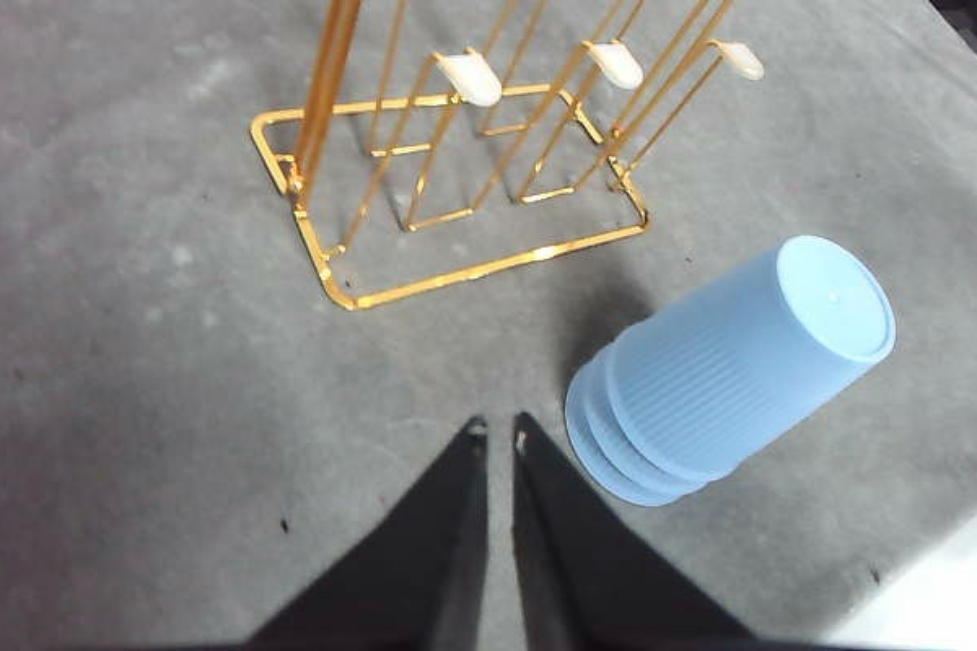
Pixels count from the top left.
[request] Measuring sideways from the blue cup, which edge of the frame, left or right, could a ruler reach in the shortest distance?
[reply] right
[request] Is the blue cup inside a full-height crop that spans from the image's right edge to the gripper?
[reply] yes
